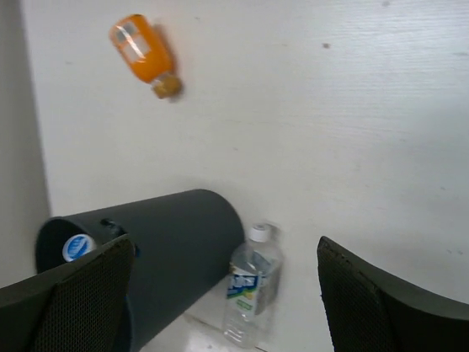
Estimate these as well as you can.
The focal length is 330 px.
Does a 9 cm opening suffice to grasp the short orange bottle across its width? yes
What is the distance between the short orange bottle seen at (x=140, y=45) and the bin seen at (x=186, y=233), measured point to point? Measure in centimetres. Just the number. 29.1
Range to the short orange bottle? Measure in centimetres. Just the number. 48.6
